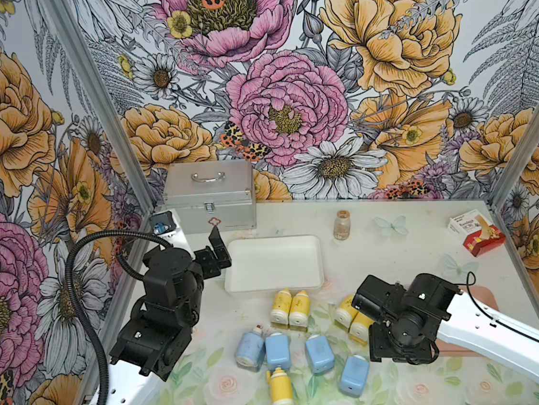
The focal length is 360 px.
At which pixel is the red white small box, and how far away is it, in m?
(479, 237), 1.091 m
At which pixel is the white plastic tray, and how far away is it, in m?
(294, 263), 1.115 m
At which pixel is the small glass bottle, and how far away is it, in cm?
(342, 225), 113.1 cm
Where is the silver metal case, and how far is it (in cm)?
(205, 196), 107.3 cm
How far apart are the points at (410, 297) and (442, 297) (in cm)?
4.4
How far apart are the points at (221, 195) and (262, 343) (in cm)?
45.3
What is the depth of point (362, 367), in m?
0.810
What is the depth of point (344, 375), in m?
0.798
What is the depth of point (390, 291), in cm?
58.8
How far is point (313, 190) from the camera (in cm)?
125.2
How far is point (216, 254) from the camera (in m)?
0.647
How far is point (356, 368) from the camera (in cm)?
80.9
